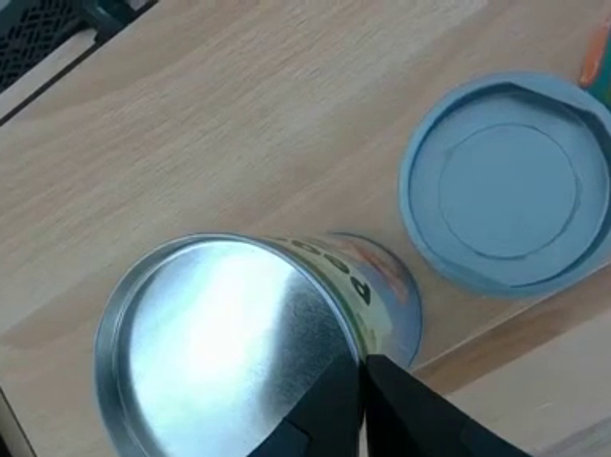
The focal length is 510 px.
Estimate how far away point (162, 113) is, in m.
0.232
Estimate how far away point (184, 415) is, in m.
0.122
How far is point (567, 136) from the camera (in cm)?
14.9
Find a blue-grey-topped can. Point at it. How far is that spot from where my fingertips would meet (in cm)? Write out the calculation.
Where the fingertips would meet: pixel (359, 379), depth ≈ 11.0 cm
Blue-grey-topped can: pixel (516, 174), depth ≈ 15.2 cm
Forward = object depth − fingertip depth = 15.2 − 11.0 = 4.2 cm
Right of the fingertips ≈ 5.1 cm
Down from the fingertips ≈ -5.3 cm
Straight-line distance = √(forward² + right² + down²) = √(4.2² + 5.1² + (-5.3)²) = 8.5 cm
